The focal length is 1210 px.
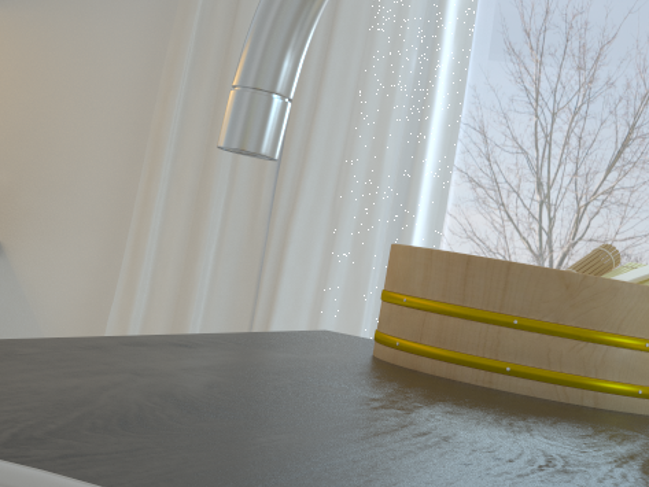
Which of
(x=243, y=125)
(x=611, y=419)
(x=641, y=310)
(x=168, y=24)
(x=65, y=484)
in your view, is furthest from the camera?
(x=168, y=24)

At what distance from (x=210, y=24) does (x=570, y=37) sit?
0.86m

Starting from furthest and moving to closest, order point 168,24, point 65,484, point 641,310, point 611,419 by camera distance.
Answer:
point 168,24, point 641,310, point 611,419, point 65,484

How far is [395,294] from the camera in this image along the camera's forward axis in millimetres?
1426

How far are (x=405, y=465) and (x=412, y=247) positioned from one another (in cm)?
73

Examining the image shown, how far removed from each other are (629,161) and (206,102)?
1005 millimetres

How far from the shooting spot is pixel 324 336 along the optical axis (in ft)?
5.46

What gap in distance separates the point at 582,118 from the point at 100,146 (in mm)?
1197

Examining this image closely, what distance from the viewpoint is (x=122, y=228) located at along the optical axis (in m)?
3.05

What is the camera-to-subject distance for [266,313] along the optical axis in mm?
2804

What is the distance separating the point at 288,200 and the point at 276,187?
0.05 metres

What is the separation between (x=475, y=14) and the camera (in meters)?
2.81

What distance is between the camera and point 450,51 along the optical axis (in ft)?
9.17

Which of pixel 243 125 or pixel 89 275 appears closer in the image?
pixel 243 125

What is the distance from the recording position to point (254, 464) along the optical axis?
61cm

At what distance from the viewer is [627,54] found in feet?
9.26

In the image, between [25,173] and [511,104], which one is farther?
[25,173]

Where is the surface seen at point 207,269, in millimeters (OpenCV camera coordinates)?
(-277, 61, 2877)

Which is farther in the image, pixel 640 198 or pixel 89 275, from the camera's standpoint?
pixel 89 275

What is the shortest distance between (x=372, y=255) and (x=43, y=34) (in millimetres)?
1099

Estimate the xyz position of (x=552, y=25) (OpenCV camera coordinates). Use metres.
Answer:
(0.54, -0.52, 2.87)

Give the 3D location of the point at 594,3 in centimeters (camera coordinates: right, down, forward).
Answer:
(63, -56, 285)

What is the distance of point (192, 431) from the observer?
2.21 feet
